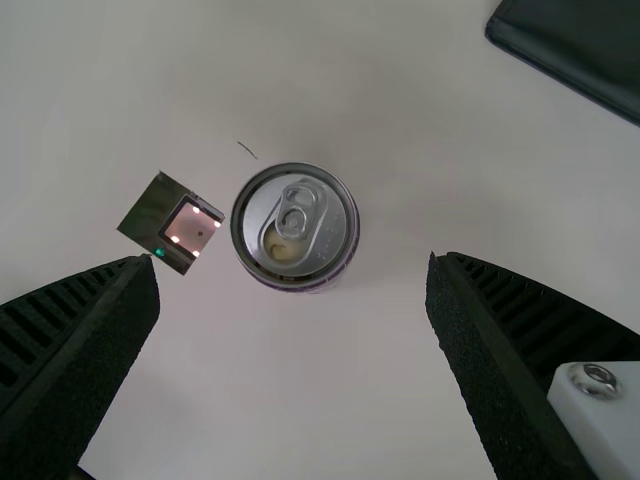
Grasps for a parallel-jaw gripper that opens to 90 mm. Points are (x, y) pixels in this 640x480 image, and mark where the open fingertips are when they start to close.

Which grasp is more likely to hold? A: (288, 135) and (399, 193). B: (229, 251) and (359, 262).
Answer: B

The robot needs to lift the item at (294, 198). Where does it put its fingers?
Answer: [[228, 242], [358, 256]]

